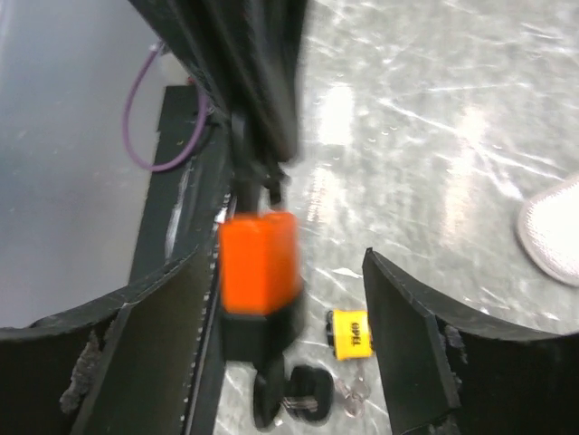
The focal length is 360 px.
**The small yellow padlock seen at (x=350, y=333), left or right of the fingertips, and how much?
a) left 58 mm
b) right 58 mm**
b) right 58 mm

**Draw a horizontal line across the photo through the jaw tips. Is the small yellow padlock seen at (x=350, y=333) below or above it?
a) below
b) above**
a) below

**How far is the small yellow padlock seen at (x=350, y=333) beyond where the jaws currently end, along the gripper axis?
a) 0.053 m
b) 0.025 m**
a) 0.053 m

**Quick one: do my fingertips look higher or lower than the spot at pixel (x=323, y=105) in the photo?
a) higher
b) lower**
b) lower

